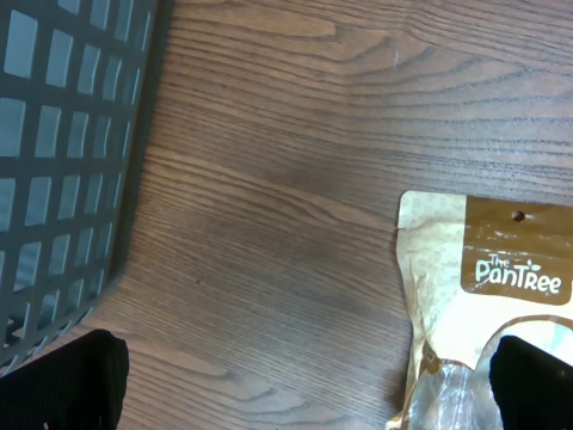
How far do I need to slide sideways to line up with the packet seen at (522, 269)?
A: right by 13.9 cm
B: left by 13.9 cm
Answer: A
How far back from the lens is the packet seen at (522, 269)?
A: 117.2 cm
B: 24.6 cm
C: 53.7 cm
Answer: B
